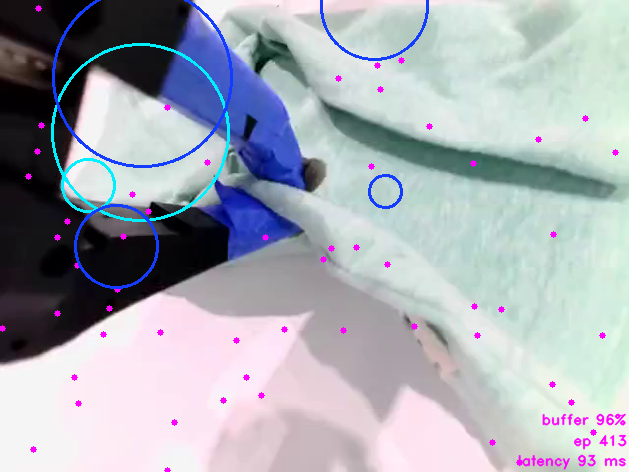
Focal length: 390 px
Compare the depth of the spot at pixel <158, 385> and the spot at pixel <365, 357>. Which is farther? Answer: That's the spot at pixel <158, 385>.
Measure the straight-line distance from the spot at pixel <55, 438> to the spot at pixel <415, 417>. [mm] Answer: Approximately 171 millimetres.
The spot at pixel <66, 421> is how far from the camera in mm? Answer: Roughly 180 millimetres.
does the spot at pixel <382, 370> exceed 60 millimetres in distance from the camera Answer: yes
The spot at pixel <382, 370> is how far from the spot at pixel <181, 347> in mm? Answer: 91 millimetres or so.
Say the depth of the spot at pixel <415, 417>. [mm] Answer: Estimated at 110 millimetres.
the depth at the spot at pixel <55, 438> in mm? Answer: Roughly 179 millimetres from the viewpoint.
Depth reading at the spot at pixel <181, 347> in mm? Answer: It's roughly 166 millimetres from the lens.
